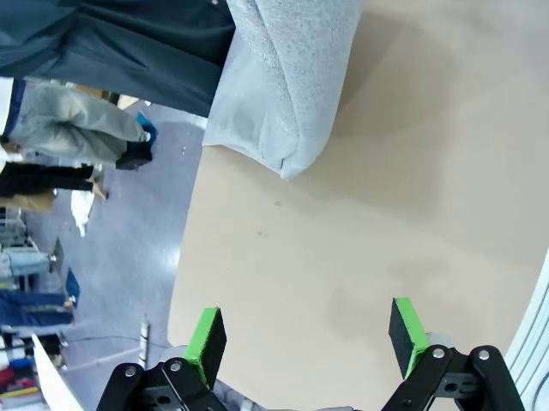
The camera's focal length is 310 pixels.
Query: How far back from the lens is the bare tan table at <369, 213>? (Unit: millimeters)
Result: 404
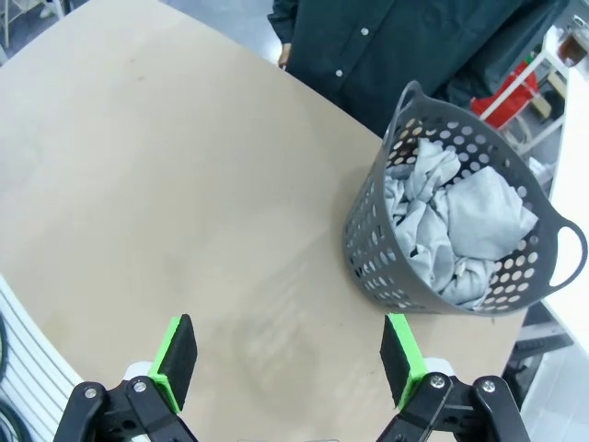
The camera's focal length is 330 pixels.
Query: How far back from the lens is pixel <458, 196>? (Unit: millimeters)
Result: 378
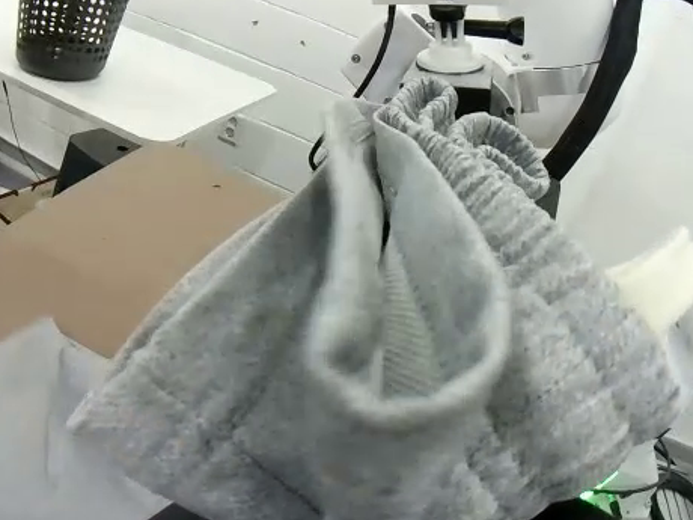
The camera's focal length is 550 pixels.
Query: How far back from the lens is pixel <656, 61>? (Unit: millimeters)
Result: 1454
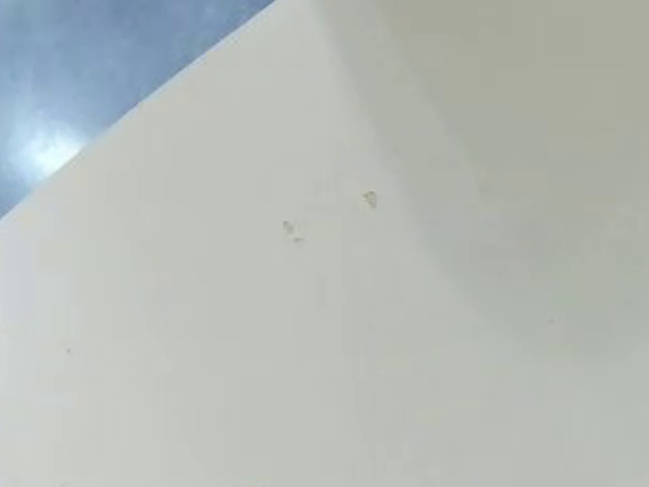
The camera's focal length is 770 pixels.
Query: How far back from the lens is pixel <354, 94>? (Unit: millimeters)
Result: 505
